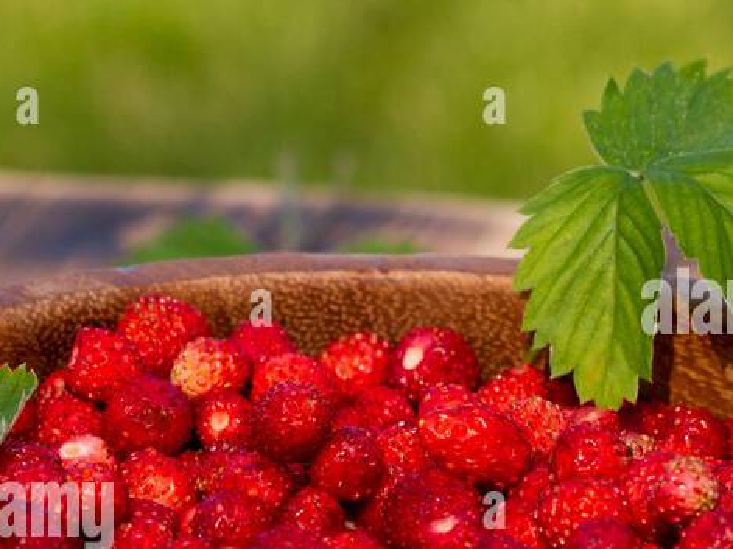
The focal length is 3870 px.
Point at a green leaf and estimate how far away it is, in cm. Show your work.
Position in the image: (590, 279)
Edges: (582, 168), (603, 405)
Size in pixels = sqrt((603 - 582)^2 + (405 - 168)^2) = 238 px
True size: about 4.3 cm
Depth = focal length * true size / size in pixels = 3870 * 4.3 / 238 = 69.9 cm
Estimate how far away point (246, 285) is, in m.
0.735
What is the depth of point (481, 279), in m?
0.729
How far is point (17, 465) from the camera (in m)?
0.679
